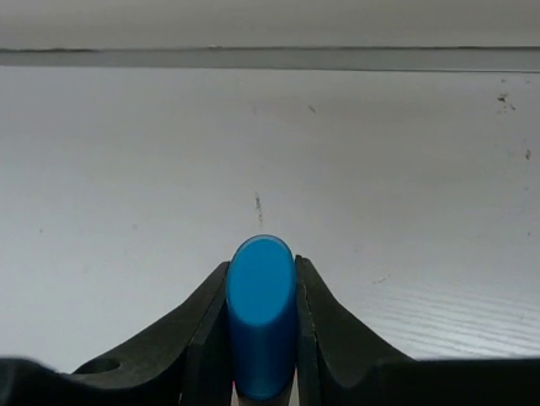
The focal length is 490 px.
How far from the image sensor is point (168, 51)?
44.6 centimetres

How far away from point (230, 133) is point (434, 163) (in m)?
0.153

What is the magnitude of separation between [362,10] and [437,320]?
22.2cm

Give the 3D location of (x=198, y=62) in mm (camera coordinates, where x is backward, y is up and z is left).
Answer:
(-426, 121, 61)

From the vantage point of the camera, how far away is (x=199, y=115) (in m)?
0.396

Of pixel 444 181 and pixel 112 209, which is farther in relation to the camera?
pixel 112 209

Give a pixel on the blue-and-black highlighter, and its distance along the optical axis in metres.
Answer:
(260,316), 0.107 metres

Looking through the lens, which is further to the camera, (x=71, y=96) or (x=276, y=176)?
(x=71, y=96)

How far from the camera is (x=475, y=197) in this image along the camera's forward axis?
0.298 m

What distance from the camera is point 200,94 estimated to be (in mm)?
406

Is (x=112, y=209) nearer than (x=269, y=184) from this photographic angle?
No

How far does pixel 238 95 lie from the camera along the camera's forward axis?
39.3cm

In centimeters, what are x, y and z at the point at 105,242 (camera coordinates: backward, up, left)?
(-37.0, -2.9, 12.3)

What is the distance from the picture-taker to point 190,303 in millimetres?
107

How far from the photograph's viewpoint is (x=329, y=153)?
1.127ft

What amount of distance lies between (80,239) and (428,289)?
257 mm

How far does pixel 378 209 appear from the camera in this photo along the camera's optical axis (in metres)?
0.314

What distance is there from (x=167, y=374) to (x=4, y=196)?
417 mm
